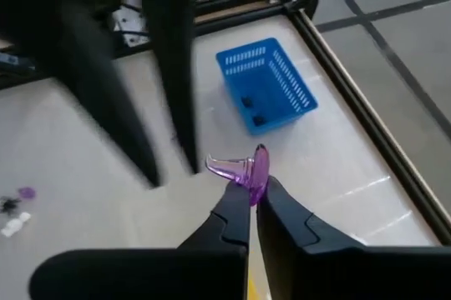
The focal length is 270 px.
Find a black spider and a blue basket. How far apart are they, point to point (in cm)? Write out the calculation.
Black spider: at (7, 202), depth ≈ 38.0 cm
Blue basket: at (273, 99), depth ≈ 47.7 cm
Offset across the image ≈ 42.1 cm
Depth offset = 47.7 − 38.0 = 9.7 cm
Straight-line distance = √(offset across the image² + depth offset²) = √(42.1² + 9.7²) = 43.2 cm
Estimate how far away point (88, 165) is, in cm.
41.2
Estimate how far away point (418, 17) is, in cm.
184.8
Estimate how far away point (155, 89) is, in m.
0.475
